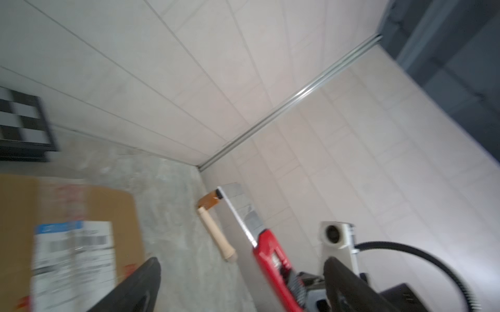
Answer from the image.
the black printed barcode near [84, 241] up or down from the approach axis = down
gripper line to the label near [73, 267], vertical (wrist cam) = 0.093 m down
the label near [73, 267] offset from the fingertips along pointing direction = 0.067 m
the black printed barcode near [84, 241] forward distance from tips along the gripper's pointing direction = 0.096 m
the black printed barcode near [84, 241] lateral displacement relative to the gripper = 0.194 m left
